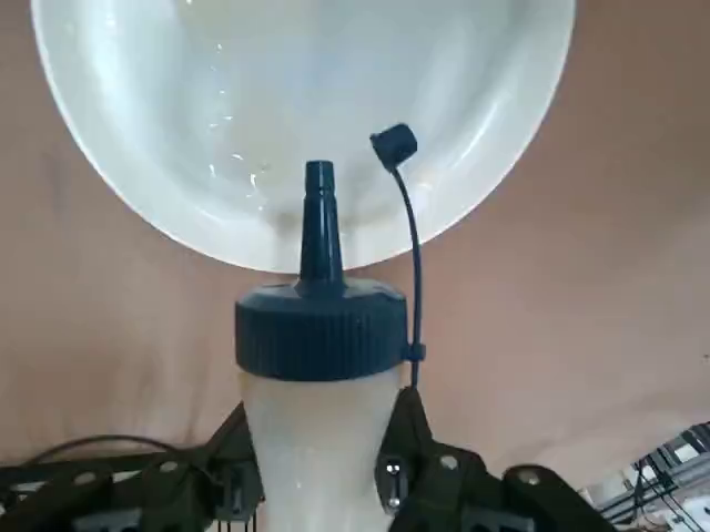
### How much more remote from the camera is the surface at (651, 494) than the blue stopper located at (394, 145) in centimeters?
about 120 cm

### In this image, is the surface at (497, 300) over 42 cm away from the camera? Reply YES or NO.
NO

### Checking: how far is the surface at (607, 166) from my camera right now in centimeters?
about 24 cm

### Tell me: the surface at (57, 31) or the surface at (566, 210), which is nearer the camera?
the surface at (57, 31)

